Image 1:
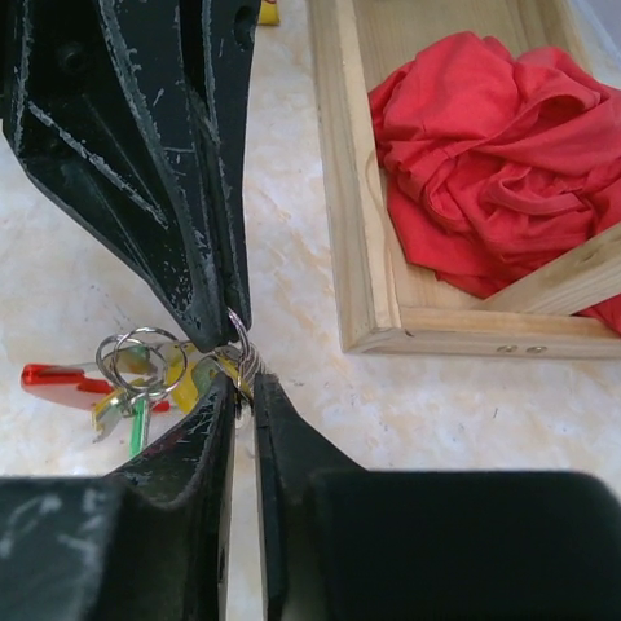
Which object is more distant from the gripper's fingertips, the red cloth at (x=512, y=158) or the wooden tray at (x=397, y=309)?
The red cloth.
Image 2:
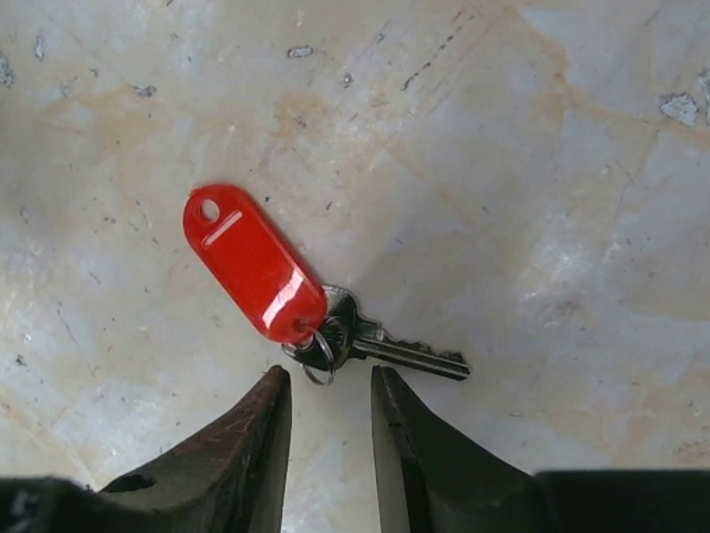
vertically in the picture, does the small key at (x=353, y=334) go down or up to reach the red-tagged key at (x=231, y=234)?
Up.
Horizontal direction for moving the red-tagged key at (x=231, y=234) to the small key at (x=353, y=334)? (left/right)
Right.
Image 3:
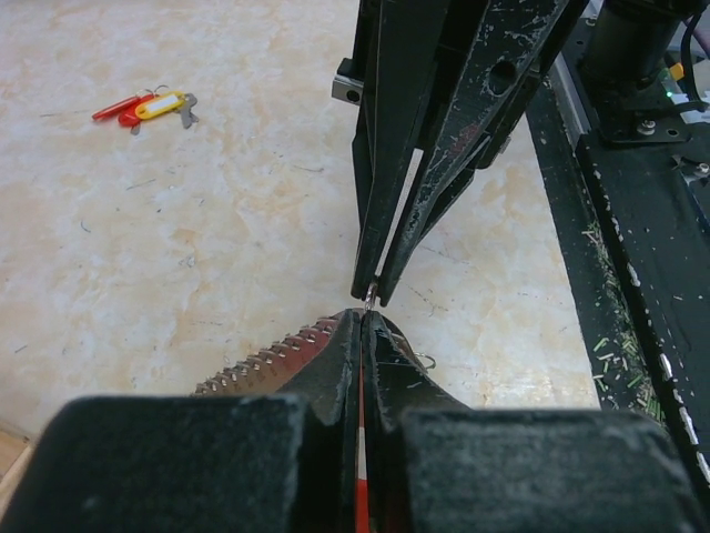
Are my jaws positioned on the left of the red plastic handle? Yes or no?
No.
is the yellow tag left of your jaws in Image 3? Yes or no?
Yes.
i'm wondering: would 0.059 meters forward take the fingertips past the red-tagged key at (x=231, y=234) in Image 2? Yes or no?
Yes.
